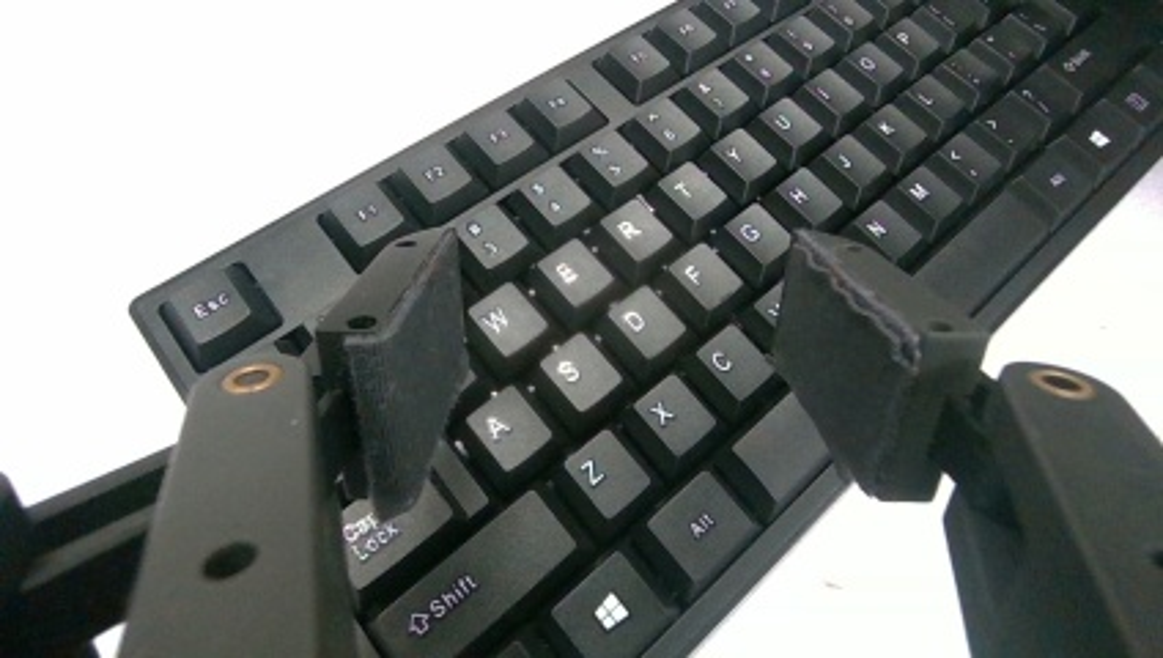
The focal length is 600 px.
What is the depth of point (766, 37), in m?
0.170
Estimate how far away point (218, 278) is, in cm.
12.7
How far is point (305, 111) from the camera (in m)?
0.170
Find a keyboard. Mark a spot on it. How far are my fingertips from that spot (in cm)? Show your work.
Where the fingertips would meet: pixel (608, 303), depth ≈ 10.8 cm
Keyboard: pixel (862, 171), depth ≈ 15.4 cm
Forward = object depth − fingertip depth = 15.4 − 10.8 = 4.6 cm
Right of the fingertips ≈ 6.8 cm
Down from the fingertips ≈ -3.6 cm
Total distance = √(forward² + right² + down²) = √(4.6² + 6.8² + (-3.6)²) = 9.0 cm
